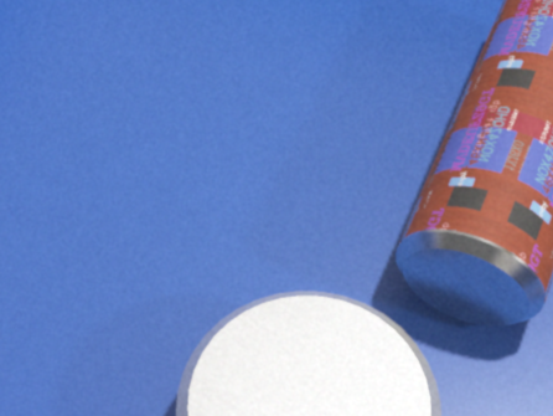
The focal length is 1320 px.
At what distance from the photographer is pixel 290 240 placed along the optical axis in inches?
19.36

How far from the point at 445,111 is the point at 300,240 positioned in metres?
0.083

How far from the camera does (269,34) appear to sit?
54.3 centimetres

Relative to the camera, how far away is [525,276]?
43.5cm

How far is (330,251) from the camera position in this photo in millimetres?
489

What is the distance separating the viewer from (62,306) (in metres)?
0.476

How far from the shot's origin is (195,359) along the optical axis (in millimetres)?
429

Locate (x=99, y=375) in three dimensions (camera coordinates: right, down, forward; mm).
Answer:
(-62, 59, 462)

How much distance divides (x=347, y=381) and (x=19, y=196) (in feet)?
0.509

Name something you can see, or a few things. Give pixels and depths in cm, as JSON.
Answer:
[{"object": "can", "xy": [520, 149], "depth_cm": 45.0}]

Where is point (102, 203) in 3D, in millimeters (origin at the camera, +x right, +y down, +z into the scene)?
(-66, -2, 499)

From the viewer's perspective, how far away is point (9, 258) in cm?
48.6

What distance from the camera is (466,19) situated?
1.800ft
